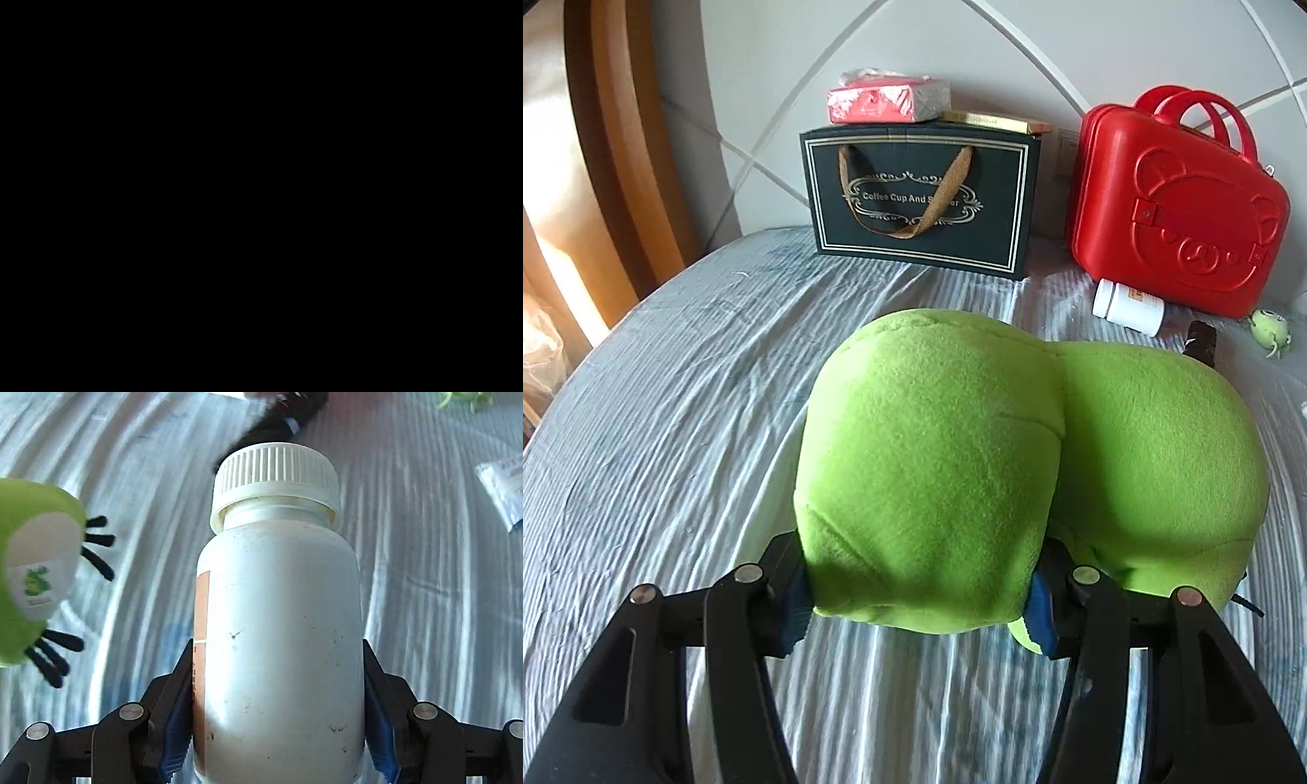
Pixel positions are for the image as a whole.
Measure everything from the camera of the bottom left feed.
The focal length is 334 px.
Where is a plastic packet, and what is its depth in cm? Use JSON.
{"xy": [521, 486], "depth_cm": 27.0}
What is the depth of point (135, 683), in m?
0.242
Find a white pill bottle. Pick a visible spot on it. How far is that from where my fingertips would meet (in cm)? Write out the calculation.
Where the fingertips would meet: pixel (281, 651), depth ≈ 12.9 cm
White pill bottle: pixel (280, 650), depth ≈ 8.0 cm
Forward = object depth - fingertip depth = 8.0 - 12.9 = -4.9 cm
Right of the fingertips ≈ -0.1 cm
Down from the fingertips ≈ -1.4 cm
Straight-line distance = √(forward² + right² + down²) = √((-4.9)² + (-0.1)² + (-1.4)²) = 5.1 cm
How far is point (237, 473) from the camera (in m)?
0.099
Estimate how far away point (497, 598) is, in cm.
24.9
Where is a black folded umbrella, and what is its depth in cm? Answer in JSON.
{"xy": [291, 410], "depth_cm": 29.7}
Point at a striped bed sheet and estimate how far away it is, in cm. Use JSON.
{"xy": [447, 597], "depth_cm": 25.4}
